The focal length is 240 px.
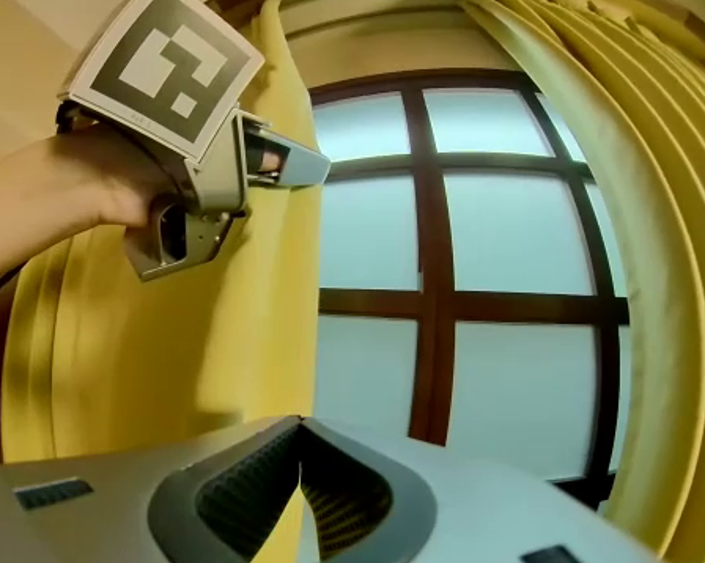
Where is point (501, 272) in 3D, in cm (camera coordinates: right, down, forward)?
(21.7, -1.4, 33.0)

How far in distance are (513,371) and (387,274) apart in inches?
8.76

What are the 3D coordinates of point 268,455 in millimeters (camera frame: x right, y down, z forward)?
(-30, 68, 75)

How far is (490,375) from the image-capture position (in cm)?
29.5

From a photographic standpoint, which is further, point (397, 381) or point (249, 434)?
point (397, 381)

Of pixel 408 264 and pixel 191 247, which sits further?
pixel 408 264

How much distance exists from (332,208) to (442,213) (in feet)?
0.60

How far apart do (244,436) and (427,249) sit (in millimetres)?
339

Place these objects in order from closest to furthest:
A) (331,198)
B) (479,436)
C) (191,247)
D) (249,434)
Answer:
(249,434) < (191,247) < (479,436) < (331,198)

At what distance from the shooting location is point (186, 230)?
11.9 cm

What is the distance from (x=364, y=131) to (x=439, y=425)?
1.745ft

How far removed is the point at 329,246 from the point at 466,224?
0.22 meters

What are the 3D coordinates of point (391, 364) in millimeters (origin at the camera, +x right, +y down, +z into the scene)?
(55, 113, 320)

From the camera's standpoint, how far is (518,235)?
13.42 inches

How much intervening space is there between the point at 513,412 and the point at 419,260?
250mm

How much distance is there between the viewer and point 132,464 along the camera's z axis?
0.04 metres

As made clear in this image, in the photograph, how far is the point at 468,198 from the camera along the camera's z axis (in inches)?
14.62

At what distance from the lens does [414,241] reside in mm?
366

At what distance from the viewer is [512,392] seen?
282 millimetres

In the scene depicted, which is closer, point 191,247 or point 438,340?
point 191,247

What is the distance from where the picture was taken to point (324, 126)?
1.575 ft

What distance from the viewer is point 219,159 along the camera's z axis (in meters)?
0.10

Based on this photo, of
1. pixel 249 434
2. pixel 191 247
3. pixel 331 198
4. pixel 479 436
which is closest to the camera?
pixel 249 434
